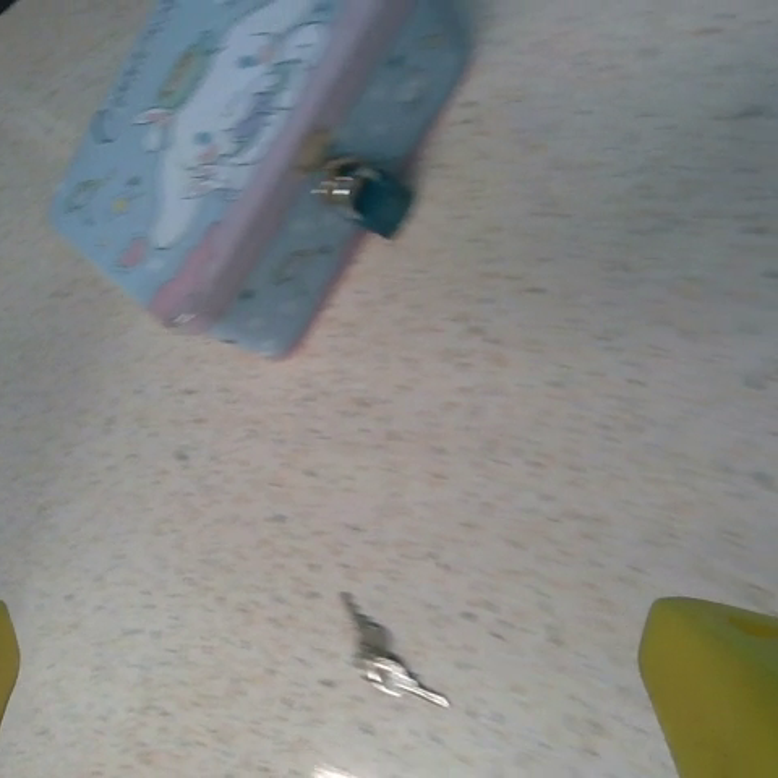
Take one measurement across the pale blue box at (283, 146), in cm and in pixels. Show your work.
Real size: about 15.3 cm
Edges: (122, 68), (411, 208)
Size in the image = sqrt((411 - 122)^2 + (208 - 68)^2) = 321 px
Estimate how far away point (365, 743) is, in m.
0.26
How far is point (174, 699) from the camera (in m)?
0.31
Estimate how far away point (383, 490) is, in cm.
27.2
